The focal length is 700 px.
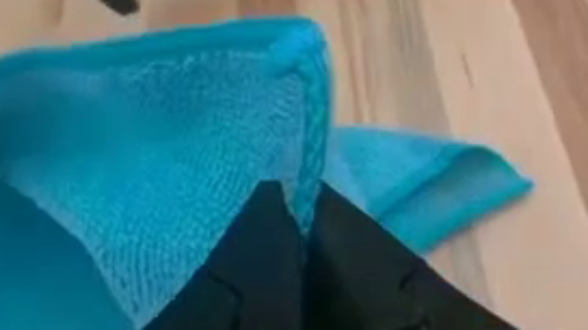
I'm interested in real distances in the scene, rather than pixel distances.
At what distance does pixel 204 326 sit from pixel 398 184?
217 millimetres

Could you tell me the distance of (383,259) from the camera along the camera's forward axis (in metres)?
0.081

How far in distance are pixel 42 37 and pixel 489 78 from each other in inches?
8.22

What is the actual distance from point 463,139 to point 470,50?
0.049 m

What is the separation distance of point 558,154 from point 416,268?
0.783 feet

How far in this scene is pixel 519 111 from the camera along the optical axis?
309 millimetres

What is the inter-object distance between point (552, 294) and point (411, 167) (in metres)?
0.066

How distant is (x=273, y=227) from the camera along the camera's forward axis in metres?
0.088

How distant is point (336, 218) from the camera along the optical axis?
0.301 ft

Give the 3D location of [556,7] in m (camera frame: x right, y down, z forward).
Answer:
(0.123, -0.075, 0.339)

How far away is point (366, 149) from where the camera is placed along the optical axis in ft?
0.938

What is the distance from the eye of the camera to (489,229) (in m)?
0.280

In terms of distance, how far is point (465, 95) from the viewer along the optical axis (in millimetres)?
313

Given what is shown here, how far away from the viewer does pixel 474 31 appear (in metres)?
0.332

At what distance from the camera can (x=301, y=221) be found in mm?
92

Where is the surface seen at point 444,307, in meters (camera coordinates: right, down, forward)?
(0.014, 0.013, 0.071)

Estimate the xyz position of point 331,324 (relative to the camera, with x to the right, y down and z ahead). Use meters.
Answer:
(0.004, 0.017, 0.080)

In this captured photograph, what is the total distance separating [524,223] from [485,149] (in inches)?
1.22
